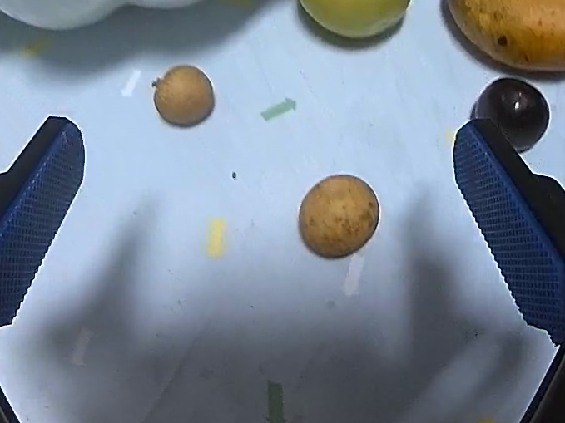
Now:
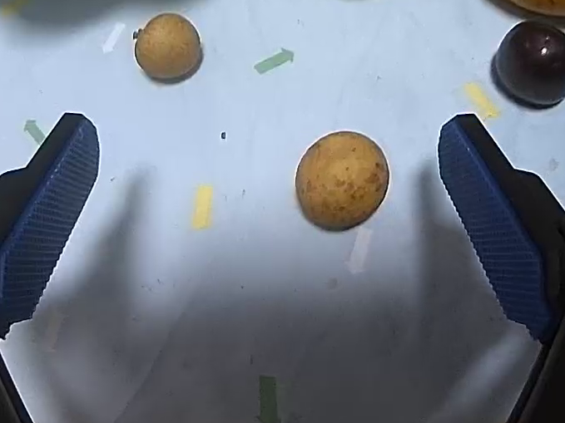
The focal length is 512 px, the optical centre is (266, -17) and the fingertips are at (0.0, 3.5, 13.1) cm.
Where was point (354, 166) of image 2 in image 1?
[350, 205]
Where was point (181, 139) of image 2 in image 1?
[196, 177]
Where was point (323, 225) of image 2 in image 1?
[322, 254]
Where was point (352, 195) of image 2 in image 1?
[348, 229]
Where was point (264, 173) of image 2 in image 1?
[271, 209]
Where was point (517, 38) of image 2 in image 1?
[494, 93]
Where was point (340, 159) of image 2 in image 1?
[338, 198]
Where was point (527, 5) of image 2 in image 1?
[506, 61]
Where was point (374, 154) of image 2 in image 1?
[367, 195]
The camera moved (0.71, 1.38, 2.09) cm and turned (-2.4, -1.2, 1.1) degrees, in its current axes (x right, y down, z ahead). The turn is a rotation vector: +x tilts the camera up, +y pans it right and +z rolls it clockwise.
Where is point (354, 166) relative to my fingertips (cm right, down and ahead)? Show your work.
Same point in image 1: (350, 205)
Lens distortion: too large to triangulate
Depth: about 12.7 cm
Right of the camera: about 2.3 cm
Down from the camera: about 4.8 cm
From the fingertips = (right, down, depth) - fingertips = (2.3, 4.8, 12.7) - (0.0, 3.5, 13.1) = (2.3, 1.3, -0.4) cm
Would the fingertips close on that exact spot? maybe
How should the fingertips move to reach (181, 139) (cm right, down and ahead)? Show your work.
Same point in image 1: (196, 177)
Lens distortion: noticeable, but triangulation still works here
Without the rotation = (196, 177) rotated by (2.4, 1.2, -1.1) degrees = (211, 154)
Parallax in x = 211 - 181 = 30 px
Pixels from centre = 211 - 266 = -55 px
Depth = (focal length * move right - pixels from centre * move ahead) / parallax = (512 * 0.71 - (-55) * 2.09) / 30 = (363.52 - (-114.95)) / 30 = 478.47 / 30 = 15.9 cm
Right of the camera: about -2.8 cm
Down from the camera: about 5.1 cm
From the fingertips = (right, down, depth) - fingertips = (-2.8, 5.1, 15.9) - (0.0, 3.5, 13.1) = (-2.8, 1.6, 2.8) cm
Would the fingertips close on that exact spot? no
